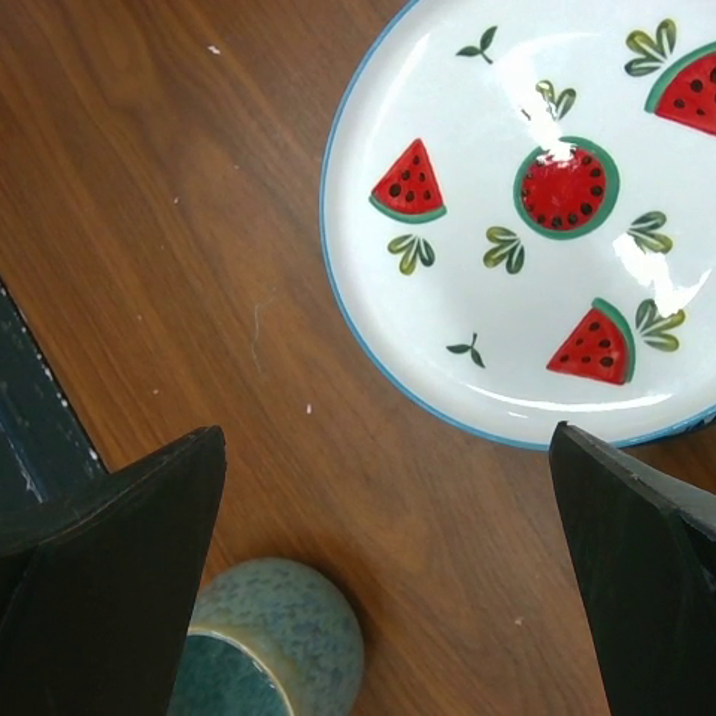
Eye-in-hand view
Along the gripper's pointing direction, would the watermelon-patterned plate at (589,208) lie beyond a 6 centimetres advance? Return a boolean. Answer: true
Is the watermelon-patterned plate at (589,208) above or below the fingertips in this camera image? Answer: above
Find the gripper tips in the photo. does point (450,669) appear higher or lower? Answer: lower
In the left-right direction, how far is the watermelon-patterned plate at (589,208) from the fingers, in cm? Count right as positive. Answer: +8.3
